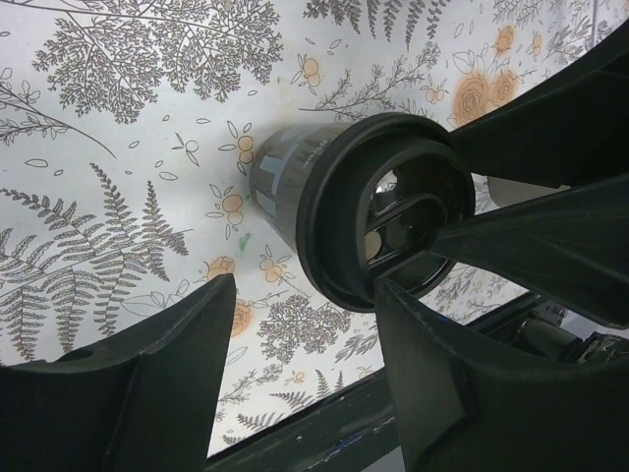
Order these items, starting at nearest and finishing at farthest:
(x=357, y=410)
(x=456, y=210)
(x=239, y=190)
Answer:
1. (x=456, y=210)
2. (x=239, y=190)
3. (x=357, y=410)

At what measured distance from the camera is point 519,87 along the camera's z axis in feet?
1.101

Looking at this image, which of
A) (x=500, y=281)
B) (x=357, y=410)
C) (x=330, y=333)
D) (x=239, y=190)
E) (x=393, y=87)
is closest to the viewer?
(x=239, y=190)

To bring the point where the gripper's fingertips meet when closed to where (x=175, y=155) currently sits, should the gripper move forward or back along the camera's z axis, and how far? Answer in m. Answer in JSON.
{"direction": "forward", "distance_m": 0.060}

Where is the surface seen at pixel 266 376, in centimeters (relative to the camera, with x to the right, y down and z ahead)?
(-3.1, 10.6, 29.9)

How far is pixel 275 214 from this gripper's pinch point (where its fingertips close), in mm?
53

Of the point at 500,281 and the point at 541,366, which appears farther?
the point at 500,281

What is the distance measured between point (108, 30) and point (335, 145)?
0.122m

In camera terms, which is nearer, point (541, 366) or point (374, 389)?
point (541, 366)

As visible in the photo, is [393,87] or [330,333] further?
[330,333]

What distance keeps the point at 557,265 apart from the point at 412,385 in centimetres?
9.5

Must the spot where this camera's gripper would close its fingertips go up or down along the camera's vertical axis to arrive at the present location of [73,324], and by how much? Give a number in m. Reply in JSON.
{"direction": "down", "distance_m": 0.029}

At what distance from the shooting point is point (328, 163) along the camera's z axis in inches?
5.72

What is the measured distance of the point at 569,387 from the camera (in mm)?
43

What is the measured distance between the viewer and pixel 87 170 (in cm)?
19.1

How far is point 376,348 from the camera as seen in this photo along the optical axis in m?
0.358

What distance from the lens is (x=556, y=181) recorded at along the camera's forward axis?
0.196 metres

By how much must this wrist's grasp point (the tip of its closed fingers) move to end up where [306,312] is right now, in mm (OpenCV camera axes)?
(1, 38, 148)

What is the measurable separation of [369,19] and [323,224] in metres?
0.165

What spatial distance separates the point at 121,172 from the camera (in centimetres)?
19.9

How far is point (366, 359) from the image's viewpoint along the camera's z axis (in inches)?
14.01

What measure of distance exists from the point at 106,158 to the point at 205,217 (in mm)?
62

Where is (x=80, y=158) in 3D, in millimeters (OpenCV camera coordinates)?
(-111, -40, 188)

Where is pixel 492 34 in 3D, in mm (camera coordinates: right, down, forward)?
(146, -160, 299)

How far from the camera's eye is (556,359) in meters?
0.429

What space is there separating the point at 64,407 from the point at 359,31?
252 millimetres

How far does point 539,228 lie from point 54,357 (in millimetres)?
247
